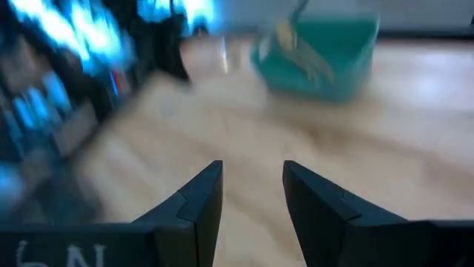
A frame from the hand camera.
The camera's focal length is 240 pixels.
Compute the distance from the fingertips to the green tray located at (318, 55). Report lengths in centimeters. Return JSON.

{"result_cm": 44.8}

